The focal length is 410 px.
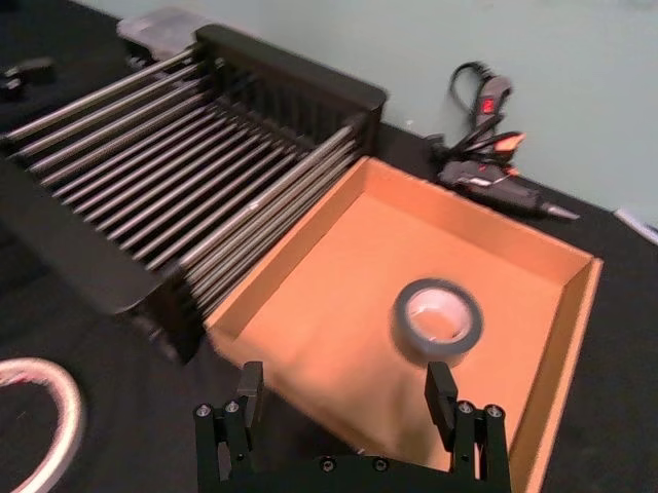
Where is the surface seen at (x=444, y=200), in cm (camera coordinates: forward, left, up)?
(33.8, -9.4, 4.3)

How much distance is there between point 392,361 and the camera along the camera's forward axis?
280mm

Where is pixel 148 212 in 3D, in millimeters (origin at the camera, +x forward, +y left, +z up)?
(343, 156, 35)

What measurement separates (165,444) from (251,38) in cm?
35.5

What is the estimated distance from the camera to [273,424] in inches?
9.87

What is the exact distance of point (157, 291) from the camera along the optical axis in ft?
0.686

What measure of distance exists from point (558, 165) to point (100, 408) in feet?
1.392

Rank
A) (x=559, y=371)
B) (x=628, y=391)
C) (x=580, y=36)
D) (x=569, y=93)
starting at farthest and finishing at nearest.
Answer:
(x=569, y=93) → (x=580, y=36) → (x=628, y=391) → (x=559, y=371)

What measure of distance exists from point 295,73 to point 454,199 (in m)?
0.175

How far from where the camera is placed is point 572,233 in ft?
1.190

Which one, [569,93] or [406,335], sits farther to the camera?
[569,93]

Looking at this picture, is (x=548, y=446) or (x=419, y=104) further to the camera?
(x=419, y=104)

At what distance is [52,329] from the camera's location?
287mm

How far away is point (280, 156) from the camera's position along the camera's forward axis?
1.316 feet

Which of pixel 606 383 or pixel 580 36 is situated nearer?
pixel 606 383

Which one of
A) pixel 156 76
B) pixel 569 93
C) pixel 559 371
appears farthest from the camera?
pixel 156 76

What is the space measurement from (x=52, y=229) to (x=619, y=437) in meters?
0.366

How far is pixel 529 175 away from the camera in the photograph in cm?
40.5

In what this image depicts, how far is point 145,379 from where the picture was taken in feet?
0.873

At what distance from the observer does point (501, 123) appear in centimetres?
38.6

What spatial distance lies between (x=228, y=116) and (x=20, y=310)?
264 mm

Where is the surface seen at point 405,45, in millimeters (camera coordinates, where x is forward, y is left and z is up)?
(392, -72, 202)

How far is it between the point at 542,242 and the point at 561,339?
78mm
